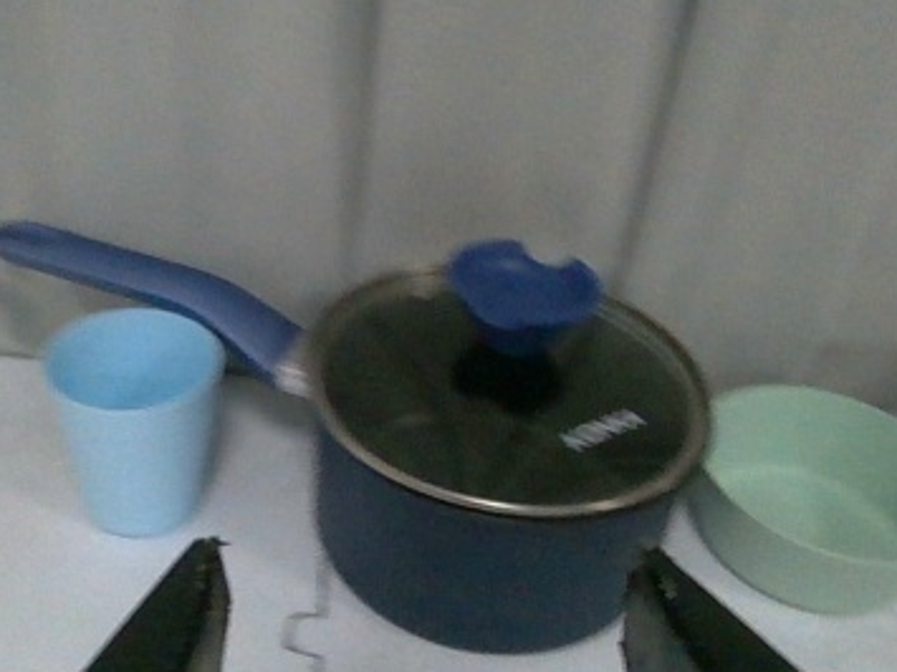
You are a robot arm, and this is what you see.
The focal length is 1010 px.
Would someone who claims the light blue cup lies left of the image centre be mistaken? No.
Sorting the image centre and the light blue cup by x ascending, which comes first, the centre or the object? The object.
